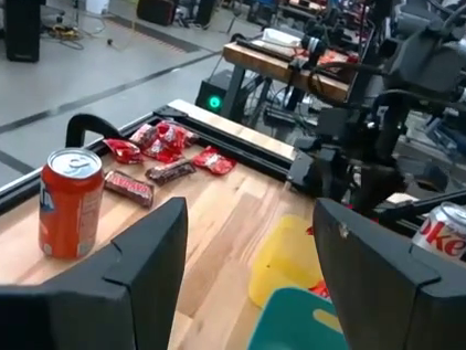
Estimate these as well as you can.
What width must the gripper clear to close on the red can at column 73, row 201? Answer in a sentence. Answer: The real-world width of the red can at column 73, row 201 is close to 0.061 metres.
Tell me how long the red can at column 73, row 201 is, end to end. Answer in a sentence. Answer: Based on the photo, the length of the red can at column 73, row 201 is estimated at 0.130 metres.
Estimate the camera's range to the red can at column 73, row 201. Answer in a sentence. Answer: Looking through the camera, the red can at column 73, row 201 is about 0.373 metres away.
